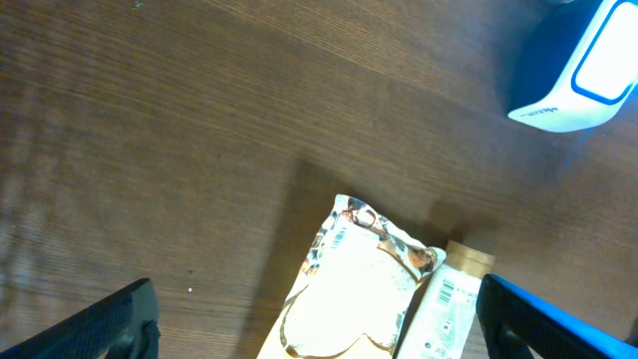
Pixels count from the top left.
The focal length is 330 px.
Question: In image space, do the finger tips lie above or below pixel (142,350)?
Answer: In the photo, the finger tips are above pixel (142,350).

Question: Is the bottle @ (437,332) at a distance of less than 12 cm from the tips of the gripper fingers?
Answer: No.

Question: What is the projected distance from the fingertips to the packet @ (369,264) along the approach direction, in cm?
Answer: For the fingertips to be even with the packet @ (369,264), the arm must advance 17.0 cm.

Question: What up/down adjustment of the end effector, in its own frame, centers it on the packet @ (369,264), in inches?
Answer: The gripper's vertical error to the packet @ (369,264), expressed in its own frame, is 5.3 in down.

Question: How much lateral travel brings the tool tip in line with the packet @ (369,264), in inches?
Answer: Measured left/right from the fingertips, the packet @ (369,264) sits 1.8 in to the right.

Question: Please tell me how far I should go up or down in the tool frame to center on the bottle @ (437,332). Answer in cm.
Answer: The TCP, moving up or down in the gripper's frame to center on the bottle @ (437,332), needs to go 21.0 cm down.

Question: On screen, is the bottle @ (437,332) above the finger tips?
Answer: No.

